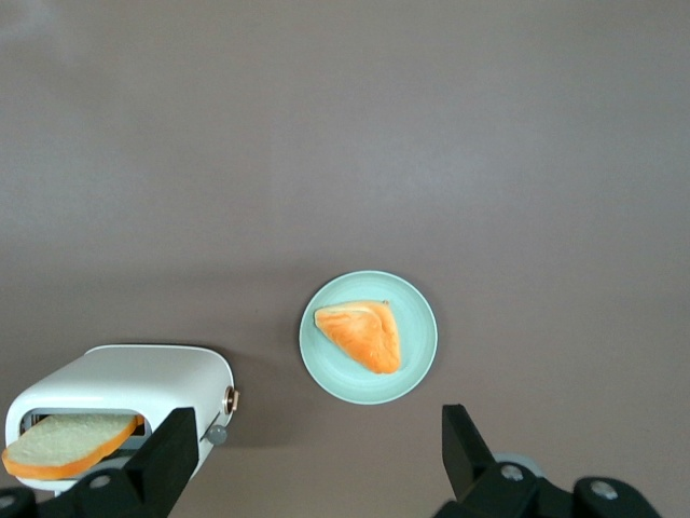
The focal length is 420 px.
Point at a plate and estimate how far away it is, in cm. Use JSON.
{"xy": [341, 377], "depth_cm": 62.9}
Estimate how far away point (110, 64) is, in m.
0.579
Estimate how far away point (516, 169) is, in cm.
60.2
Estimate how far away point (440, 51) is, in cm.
58.2
